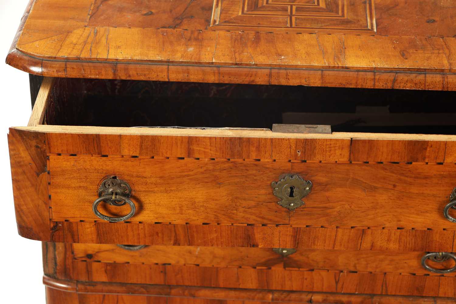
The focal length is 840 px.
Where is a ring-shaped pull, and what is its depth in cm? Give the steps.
Position in the image: (116, 199)
Endpoints: (92, 207), (136, 209)
Span in pixels = sqrt((136 - 92)^2 + (209 - 207)^2) = 44 px
Real span ≈ 7.3 cm
Depth = focal length * real span / span in pixels = 840 * 7.3 / 44 = 139.4 cm
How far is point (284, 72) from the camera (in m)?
1.484
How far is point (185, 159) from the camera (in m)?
1.396
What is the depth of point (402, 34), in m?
1.577
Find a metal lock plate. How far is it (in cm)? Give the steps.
Position in the image: (291, 190)
Endpoints: (274, 194), (311, 186)
Span in pixels = sqrt((311 - 274)^2 + (194 - 186)^2) = 38 px
Real span ≈ 6.4 cm
Depth = focal length * real span / span in pixels = 840 * 6.4 / 38 = 141.5 cm
